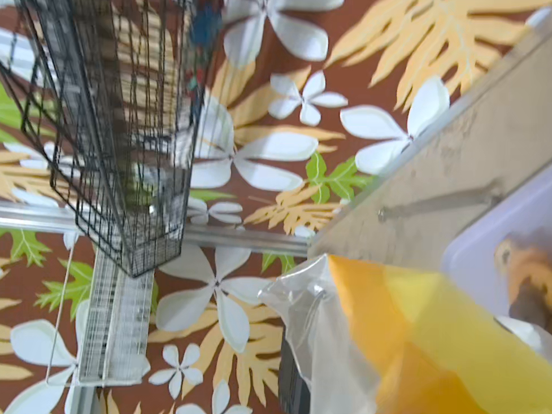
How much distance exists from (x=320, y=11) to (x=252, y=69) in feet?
0.355

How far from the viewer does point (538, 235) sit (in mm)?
280

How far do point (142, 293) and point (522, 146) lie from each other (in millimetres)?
606

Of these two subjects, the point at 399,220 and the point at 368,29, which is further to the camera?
the point at 399,220

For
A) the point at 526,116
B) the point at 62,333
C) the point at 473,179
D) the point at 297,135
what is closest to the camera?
the point at 526,116

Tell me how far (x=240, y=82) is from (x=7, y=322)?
1.987 ft

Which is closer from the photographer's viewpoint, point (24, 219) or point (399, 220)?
point (399, 220)

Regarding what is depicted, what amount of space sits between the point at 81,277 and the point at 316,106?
1.904ft

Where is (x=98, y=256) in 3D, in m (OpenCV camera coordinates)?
(-0.321, 0.092, 0.807)

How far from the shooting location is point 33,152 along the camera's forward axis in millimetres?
648

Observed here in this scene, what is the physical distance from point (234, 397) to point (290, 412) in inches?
7.25

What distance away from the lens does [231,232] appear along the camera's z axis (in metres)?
0.909

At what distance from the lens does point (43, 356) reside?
0.763 metres

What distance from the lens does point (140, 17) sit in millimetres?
405

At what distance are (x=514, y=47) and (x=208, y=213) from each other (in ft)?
2.028

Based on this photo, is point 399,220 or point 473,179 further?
point 399,220

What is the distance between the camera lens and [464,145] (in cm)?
39.6

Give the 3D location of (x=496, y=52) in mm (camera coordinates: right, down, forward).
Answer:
(238, -157, 384)

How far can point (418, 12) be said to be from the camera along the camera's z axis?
1.178ft

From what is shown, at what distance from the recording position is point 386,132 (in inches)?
21.01

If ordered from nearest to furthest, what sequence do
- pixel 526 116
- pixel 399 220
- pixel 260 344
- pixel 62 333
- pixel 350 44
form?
pixel 526 116
pixel 350 44
pixel 399 220
pixel 62 333
pixel 260 344

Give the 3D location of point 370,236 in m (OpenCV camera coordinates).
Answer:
(0.153, 0.045, 0.590)

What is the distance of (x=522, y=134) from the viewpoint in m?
0.319
